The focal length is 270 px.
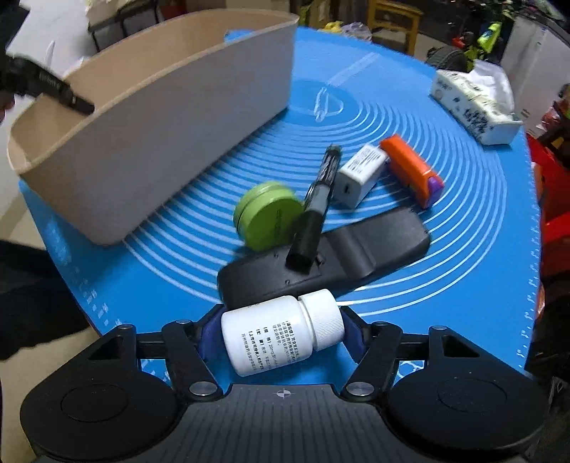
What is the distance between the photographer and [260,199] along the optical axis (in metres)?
0.166

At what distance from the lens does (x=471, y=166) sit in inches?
9.84

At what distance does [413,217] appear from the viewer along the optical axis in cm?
19.8

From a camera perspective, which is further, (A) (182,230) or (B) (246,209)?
(A) (182,230)

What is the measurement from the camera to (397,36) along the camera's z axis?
1.689 meters

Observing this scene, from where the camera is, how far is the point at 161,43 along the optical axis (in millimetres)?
251

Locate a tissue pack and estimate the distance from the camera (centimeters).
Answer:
(473, 107), 25.6 centimeters

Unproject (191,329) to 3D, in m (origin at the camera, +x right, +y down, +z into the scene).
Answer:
(-0.036, 0.031, 0.098)

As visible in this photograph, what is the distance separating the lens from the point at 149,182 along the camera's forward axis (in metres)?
0.185

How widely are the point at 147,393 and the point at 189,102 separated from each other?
0.183m

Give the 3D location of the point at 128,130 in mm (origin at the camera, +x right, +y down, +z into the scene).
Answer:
(-99, -77, 137)

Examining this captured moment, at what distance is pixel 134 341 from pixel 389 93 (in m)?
0.415

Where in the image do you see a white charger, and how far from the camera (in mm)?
(359, 174), 193 mm

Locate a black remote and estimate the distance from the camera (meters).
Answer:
(331,264), 0.177 meters

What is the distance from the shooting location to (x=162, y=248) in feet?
0.662

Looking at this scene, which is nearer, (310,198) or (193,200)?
(310,198)

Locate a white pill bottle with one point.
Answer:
[281,331]

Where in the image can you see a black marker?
(316, 209)

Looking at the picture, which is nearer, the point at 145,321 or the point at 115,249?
the point at 145,321

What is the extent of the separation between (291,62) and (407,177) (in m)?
0.165

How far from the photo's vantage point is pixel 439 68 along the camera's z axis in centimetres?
43.2

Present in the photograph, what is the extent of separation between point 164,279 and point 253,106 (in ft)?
0.576

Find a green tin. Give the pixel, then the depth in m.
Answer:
[267,220], 0.172 m
